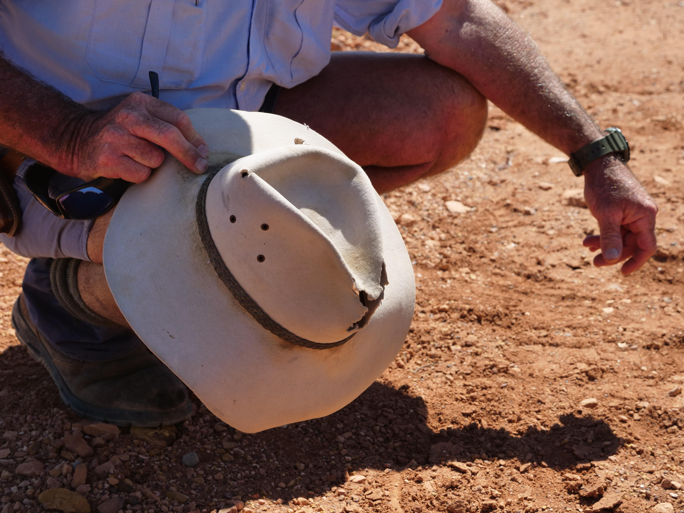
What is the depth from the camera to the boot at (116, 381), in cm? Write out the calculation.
Edges: (16, 335), (192, 409)
Actual span across the view ≈ 24.4 cm
Span in the image = √((192 - 16)² + (409 - 335)²) = 191 px
Focal length ≈ 1380 px
Depth = focal length · actual span / span in the image = 1380 · 24.4 / 191 = 176.3 cm
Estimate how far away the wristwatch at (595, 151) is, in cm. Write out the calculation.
Edges: (567, 161), (628, 144)
Actual span across the view ≈ 7.1 cm
Span in the image = √((628 - 567)² + (161 - 144)²) = 63 px
Depth = focal length · actual span / span in the image = 1380 · 7.1 / 63 = 155.5 cm
